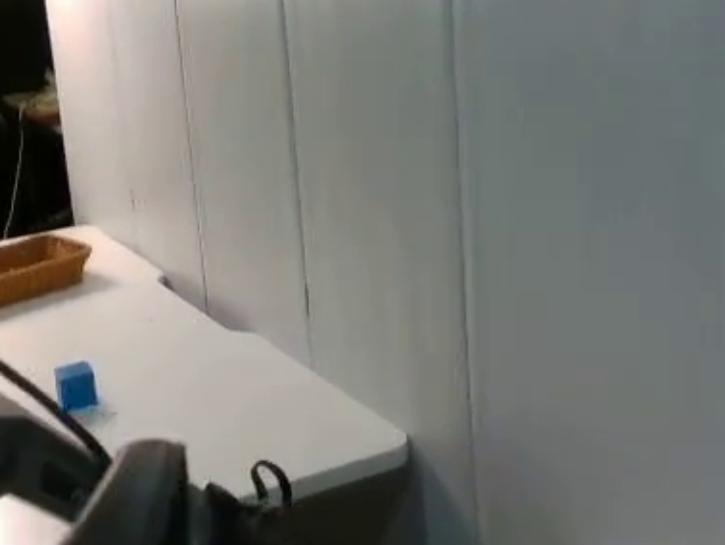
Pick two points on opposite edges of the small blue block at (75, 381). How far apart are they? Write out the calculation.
Real size ≈ 6.8 cm
Edges: (72, 362), (80, 410)
Apparent size = √((80 - 72)² + (410 - 362)²) = 49 px
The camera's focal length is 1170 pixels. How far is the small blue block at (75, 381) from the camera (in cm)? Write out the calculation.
Distance from the camera = focal length × real size / apparent size = 1170 × 6.8 / 49 = 162.4 cm
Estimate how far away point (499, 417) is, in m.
1.23
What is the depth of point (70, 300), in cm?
213.4
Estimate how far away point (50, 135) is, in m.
4.70
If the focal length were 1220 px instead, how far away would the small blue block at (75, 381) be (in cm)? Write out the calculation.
Distance from the camera = focal length × real size / apparent size = 1220 × 6.8 / 49 = 169.3 cm
